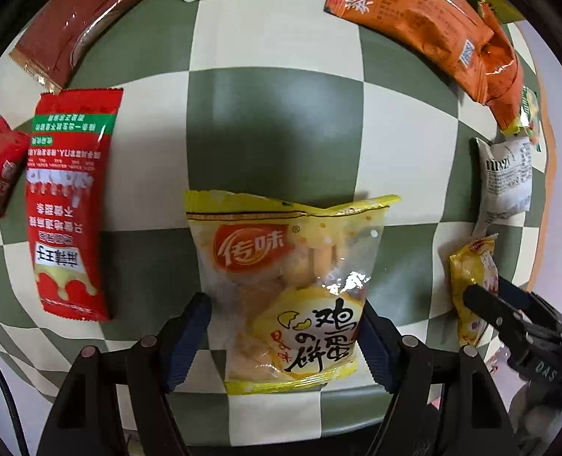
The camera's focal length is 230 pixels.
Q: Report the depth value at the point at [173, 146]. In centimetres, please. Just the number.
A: 8.1
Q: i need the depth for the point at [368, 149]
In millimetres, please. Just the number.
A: 93
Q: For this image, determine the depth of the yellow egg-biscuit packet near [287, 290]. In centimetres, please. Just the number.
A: 8.8
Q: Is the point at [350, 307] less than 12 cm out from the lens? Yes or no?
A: Yes.
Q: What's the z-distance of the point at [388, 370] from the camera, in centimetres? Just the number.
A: 6.2
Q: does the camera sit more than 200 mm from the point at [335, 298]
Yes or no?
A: No.
